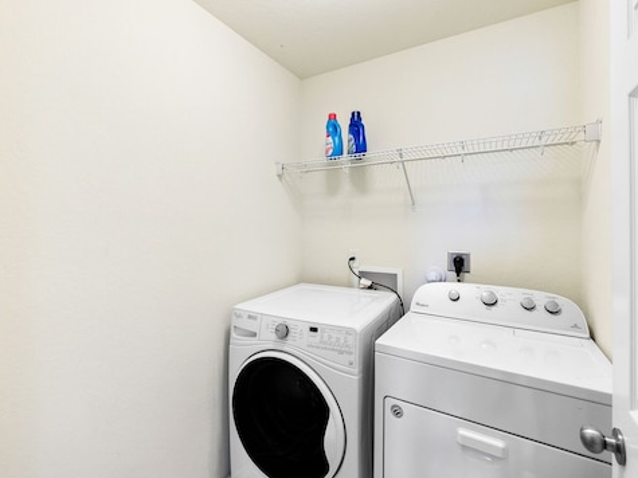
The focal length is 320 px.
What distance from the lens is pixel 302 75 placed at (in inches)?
87.6

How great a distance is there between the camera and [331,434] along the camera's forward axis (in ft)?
4.38

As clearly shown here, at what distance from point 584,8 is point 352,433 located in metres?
2.05

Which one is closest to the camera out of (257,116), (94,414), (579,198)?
(94,414)

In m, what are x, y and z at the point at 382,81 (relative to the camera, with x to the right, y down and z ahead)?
(0.39, -1.01, 1.99)

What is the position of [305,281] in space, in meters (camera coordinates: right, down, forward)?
(-0.11, 0.30, 2.32)

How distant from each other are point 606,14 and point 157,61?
1678 millimetres

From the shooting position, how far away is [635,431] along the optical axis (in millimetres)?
665

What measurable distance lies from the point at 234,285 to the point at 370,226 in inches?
36.3

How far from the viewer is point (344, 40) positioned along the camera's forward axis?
1787mm

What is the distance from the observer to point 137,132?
1197 millimetres

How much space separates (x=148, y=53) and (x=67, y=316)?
1.04 meters

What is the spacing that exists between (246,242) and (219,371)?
2.22ft

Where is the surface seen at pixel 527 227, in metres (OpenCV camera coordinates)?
(1.04, -0.07, 1.67)

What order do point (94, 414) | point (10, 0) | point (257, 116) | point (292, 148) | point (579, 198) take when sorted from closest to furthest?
1. point (10, 0)
2. point (94, 414)
3. point (579, 198)
4. point (257, 116)
5. point (292, 148)

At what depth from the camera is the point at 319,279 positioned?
2.26 m

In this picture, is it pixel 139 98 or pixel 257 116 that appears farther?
pixel 257 116

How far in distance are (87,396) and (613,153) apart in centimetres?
168

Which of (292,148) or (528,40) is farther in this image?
(292,148)

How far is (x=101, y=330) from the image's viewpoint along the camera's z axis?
1.11 meters

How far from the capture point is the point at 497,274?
174 centimetres

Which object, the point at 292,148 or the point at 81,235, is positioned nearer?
the point at 81,235

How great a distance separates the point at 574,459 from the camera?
972 millimetres
